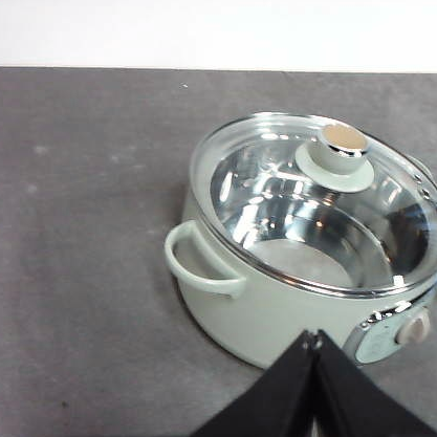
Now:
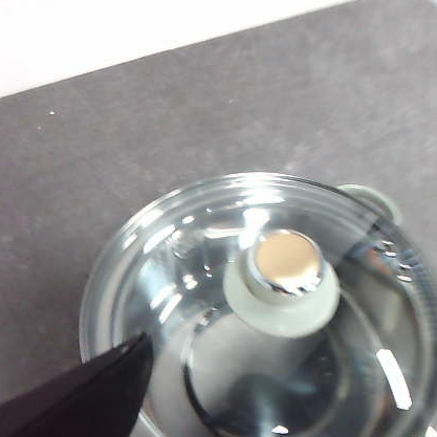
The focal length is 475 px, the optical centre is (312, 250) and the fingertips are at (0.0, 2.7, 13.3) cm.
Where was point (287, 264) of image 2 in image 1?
[343, 141]
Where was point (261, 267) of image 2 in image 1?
[325, 136]
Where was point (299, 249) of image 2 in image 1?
[353, 137]
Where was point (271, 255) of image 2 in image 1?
[334, 133]
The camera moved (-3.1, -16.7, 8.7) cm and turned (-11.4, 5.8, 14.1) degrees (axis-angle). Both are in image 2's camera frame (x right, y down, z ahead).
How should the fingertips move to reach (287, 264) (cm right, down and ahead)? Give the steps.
Same point in image 1: (343, 141)
Lens distortion: small
Without the rotation = (343, 141) rotated by (11.4, -5.8, -14.1) degrees = (254, 37)
Shift in y = 37 - 264 = -227 px
Pixels from centre = 37 - 250 = -213 px
Depth = (focal length * move down - pixels from centre * move ahead) / shift = (475 * (-16.7) - (-213) * 8.7) / (-227) = (-7932.5 - (-1853.1)) / (-227) = -6079.4 / (-227) = 26.8 cm
Right of the camera = (x - centre x) * depth / focal length = (287 - 312) * 26.8 / 475 = -1.4 cm
Down from the camera = (y - centre y) * depth / focal length = (264 - 250) * 26.8 / 475 = 0.8 cm
From the fingertips = (right, down, depth) - fingertips = (-1.4, 0.8, 26.8) - (0.0, 2.7, 13.3) = (-1.4, -1.9, 13.5) cm
Would the fingertips close on that exact spot? no
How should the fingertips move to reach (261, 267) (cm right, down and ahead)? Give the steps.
Same point in image 1: (325, 136)
Lens distortion: small
Without the rotation = (325, 136) rotated by (11.4, -5.8, -14.1) degrees = (234, 36)
Shift in y = 36 - 267 = -231 px
Pixels from centre = 36 - 250 = -214 px
Depth = (focal length * move down - pixels from centre * move ahead) / shift = (475 * (-16.7) - (-214) * 8.7) / (-231) = (-7932.5 - (-1861.8)) / (-231) = -6070.7 / (-231) = 26.3 cm
Right of the camera = (x - centre x) * depth / focal length = (261 - 312) * 26.3 / 475 = -2.8 cm
Down from the camera = (y - centre y) * depth / focal length = (267 - 250) * 26.3 / 475 = 0.9 cm
From the fingertips = (right, down, depth) - fingertips = (-2.8, 0.9, 26.3) - (0.0, 2.7, 13.3) = (-2.8, -1.8, 13.0) cm
Would the fingertips close on that exact spot? no
